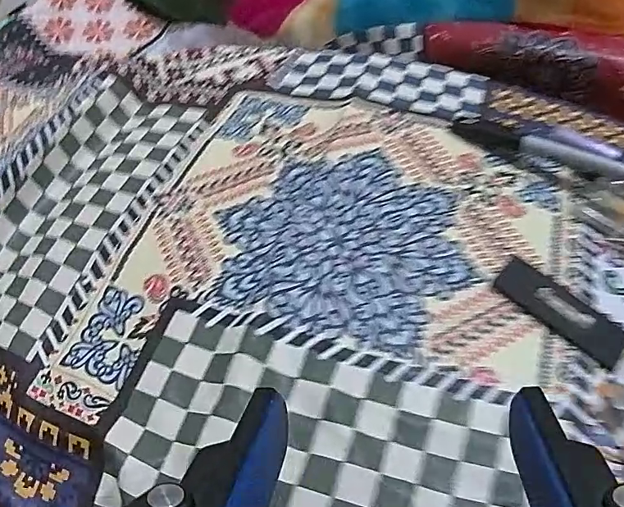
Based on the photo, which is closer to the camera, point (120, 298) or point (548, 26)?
point (120, 298)

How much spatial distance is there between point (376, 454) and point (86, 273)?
0.175m

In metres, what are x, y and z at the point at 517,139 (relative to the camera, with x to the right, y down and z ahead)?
(0.121, -0.070, 0.278)

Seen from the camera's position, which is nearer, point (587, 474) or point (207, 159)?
point (587, 474)

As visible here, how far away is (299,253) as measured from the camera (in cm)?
24.9

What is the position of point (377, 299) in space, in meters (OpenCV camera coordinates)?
(0.030, 0.021, 0.230)

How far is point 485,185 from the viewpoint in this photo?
27.3 centimetres

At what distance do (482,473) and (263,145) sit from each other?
22.4 cm

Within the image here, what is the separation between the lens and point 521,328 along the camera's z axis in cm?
21.4

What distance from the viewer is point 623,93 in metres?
0.353

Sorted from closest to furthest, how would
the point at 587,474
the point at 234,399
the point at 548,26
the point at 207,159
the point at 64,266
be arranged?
1. the point at 587,474
2. the point at 234,399
3. the point at 64,266
4. the point at 207,159
5. the point at 548,26

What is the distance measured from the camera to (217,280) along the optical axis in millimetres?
243

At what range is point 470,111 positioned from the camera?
1.043 ft

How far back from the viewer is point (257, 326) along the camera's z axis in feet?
0.735

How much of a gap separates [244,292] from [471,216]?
0.125 m

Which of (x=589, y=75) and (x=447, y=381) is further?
(x=589, y=75)

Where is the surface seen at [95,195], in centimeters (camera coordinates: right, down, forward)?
(-13.5, -3.6, 28.9)

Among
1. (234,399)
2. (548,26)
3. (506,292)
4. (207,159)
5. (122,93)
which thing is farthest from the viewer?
(548,26)

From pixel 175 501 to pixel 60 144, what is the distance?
296 mm

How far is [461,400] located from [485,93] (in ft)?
0.753

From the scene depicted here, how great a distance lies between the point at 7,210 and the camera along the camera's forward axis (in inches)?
10.88

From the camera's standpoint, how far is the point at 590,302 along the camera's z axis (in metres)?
0.220

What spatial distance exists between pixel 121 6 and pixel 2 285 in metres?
0.476
